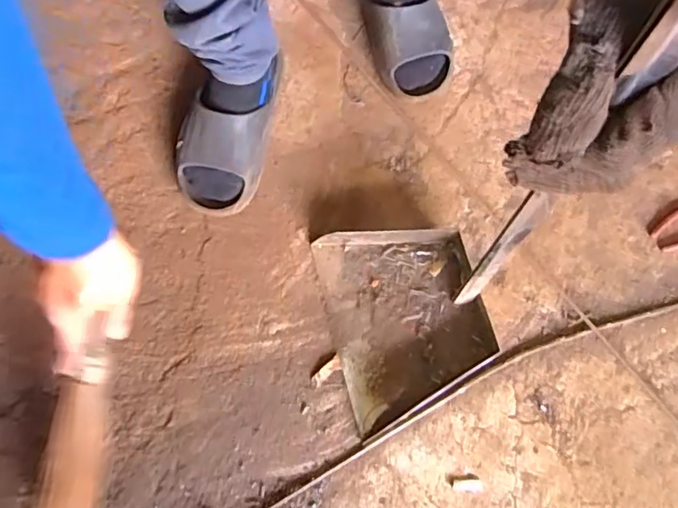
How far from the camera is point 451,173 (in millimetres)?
762

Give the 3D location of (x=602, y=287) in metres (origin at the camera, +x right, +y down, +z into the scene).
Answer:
(0.350, 0.043, 0.708)

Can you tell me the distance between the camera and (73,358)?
1.583 ft

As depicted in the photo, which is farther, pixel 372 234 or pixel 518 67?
pixel 518 67

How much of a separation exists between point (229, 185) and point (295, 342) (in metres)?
0.222

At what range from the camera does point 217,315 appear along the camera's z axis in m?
0.704

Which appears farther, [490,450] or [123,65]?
[123,65]

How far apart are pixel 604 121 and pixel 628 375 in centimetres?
53.7

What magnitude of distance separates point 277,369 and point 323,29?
51.1cm

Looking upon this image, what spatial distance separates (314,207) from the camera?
74.4 centimetres

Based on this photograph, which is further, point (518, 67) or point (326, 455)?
point (518, 67)

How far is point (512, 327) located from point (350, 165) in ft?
1.013

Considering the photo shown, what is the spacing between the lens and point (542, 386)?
2.201ft

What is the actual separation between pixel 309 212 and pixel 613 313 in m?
0.422

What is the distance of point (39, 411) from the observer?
0.670 m

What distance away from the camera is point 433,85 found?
769 mm

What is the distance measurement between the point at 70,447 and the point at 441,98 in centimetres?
63.3

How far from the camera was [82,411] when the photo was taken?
51.0cm

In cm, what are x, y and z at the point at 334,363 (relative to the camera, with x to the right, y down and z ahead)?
(-0.4, 13.3, 67.8)

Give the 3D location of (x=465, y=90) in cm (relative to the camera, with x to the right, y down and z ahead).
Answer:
(19.2, -24.8, 80.6)

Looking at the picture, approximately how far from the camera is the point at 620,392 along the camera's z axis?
26.05 inches
